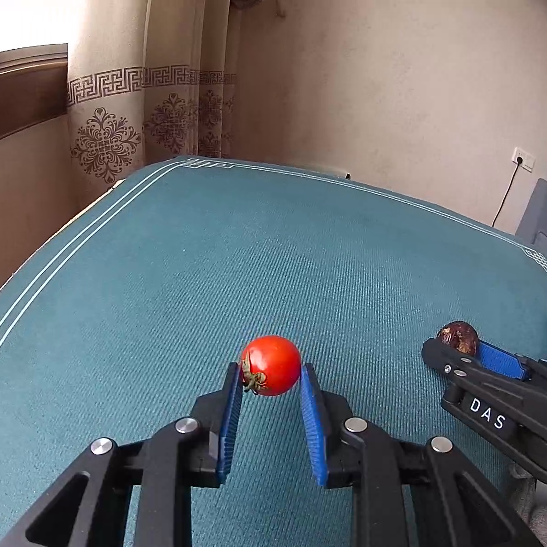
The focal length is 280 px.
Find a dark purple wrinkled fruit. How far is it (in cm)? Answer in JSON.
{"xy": [459, 335], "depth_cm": 17.0}
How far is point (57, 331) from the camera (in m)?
0.16
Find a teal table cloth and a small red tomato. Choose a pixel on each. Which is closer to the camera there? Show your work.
Teal table cloth: pixel (127, 318), depth ≈ 18.1 cm
Small red tomato: pixel (270, 360), depth ≈ 11.7 cm
Depths: 11.7 < 18.1
Answer: small red tomato
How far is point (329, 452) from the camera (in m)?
0.07
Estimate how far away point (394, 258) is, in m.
0.28
